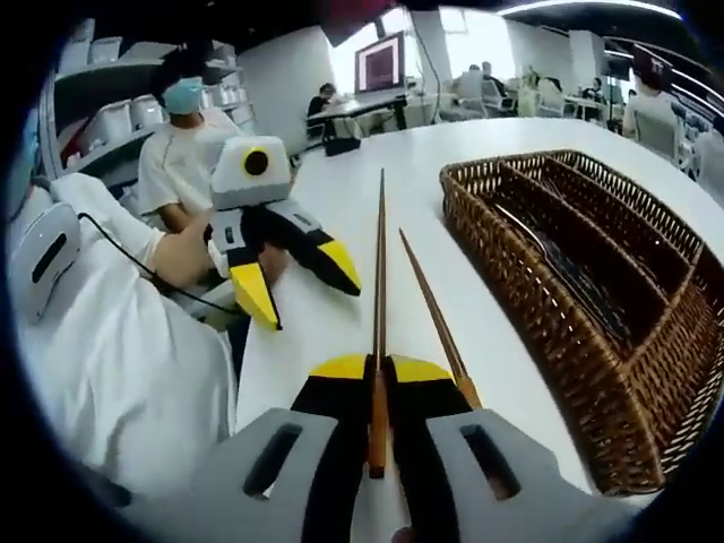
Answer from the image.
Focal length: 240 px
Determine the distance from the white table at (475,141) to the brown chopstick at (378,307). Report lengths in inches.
It comes to 18.7 inches.
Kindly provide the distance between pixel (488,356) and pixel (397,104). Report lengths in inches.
~35.5 inches
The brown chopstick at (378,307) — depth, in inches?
7.4 inches from the camera.
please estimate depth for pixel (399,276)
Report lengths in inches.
Close to 8.4 inches.
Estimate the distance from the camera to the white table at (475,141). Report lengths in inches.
It's about 18.7 inches away.
